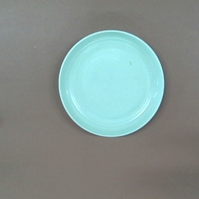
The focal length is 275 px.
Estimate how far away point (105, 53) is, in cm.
52.2
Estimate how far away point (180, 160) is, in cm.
57.5
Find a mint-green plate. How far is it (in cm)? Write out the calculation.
Pixel: (111, 83)
Endpoints: (111, 30), (111, 137)
Span in the image = 137 - 30 = 107 px
Real span ~ 20.0 cm
Distance from the camera = focal length * real span / span in the image = 275 * 20.0 / 107 = 51.4 cm
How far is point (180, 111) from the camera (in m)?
0.552
